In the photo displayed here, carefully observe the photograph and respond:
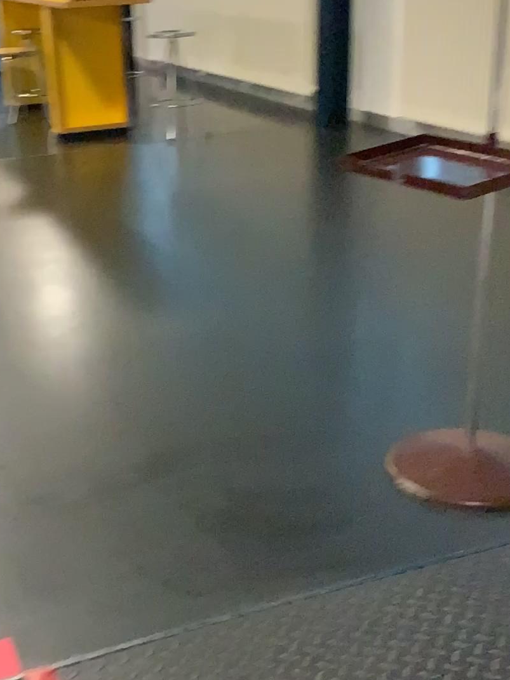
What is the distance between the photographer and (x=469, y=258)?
368cm

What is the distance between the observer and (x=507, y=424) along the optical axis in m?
2.42

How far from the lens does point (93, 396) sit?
103 inches

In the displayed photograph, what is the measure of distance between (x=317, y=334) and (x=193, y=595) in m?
1.32

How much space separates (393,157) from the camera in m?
2.07

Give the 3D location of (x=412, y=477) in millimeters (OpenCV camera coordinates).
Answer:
(334, 292, 2172)

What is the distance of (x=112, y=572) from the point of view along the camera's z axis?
1.88 metres

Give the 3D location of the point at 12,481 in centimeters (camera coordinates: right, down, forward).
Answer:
(-54, 31, 220)

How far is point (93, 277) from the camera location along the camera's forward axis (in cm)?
357

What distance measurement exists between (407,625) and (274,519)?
15.9 inches

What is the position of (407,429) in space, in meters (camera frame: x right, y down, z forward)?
(0.36, 0.21, 2.41)

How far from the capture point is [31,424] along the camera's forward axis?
2.47 metres

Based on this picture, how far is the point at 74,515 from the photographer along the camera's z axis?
2073mm

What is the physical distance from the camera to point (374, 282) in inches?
136
